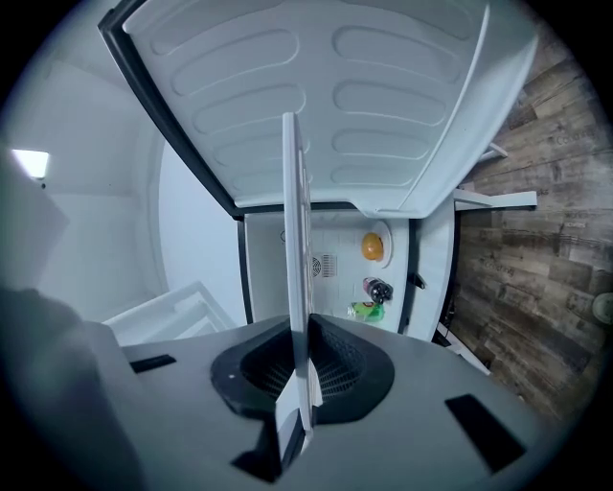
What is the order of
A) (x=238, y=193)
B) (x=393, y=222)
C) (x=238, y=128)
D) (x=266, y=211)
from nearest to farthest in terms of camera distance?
1. (x=238, y=128)
2. (x=238, y=193)
3. (x=266, y=211)
4. (x=393, y=222)

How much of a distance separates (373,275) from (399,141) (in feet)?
1.460

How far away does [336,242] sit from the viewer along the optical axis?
544 millimetres

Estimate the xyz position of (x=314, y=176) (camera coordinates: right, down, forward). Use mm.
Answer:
(14, -112, 224)

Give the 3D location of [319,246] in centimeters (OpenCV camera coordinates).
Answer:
(5.1, 0.8, 55.2)

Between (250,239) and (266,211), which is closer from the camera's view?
(266,211)

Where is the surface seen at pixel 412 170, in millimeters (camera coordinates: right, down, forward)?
(175, -123, 191)

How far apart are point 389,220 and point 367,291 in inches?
8.95

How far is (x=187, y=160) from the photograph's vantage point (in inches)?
6.41

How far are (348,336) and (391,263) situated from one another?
1.260ft

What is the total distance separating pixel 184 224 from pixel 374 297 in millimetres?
1367

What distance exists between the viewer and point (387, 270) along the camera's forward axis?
1.323 ft

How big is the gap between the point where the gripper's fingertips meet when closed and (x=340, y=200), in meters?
0.206

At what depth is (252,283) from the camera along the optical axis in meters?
0.374

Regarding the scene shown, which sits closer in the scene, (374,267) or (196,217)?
(374,267)

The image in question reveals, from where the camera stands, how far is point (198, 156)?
16.8cm

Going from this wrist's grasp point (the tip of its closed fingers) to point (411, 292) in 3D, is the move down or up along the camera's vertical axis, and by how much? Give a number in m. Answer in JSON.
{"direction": "down", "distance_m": 0.076}

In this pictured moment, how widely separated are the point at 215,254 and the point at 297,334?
1093 mm

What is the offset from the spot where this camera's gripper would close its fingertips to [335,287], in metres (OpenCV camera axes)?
(0.126, 0.117, 0.453)

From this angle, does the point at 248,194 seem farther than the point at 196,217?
No

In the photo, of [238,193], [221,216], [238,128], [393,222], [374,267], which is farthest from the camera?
[221,216]

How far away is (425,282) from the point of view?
0.295 metres

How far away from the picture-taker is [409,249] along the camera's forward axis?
0.317 meters

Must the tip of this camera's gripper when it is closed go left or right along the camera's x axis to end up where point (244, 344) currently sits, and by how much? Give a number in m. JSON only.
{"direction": "left", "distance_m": 0.025}

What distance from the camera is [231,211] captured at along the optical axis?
292 mm

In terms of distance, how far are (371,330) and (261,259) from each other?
0.408 meters

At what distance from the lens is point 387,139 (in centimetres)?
15.1
